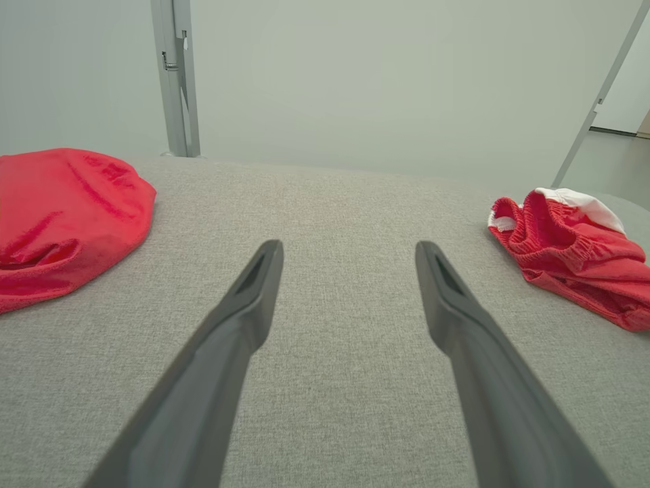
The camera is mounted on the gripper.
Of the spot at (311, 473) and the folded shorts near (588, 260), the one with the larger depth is the folded shorts near (588, 260).
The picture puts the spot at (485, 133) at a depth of 0.757 m.
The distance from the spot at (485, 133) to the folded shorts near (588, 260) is 0.586 m.
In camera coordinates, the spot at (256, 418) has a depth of 0.196 m.
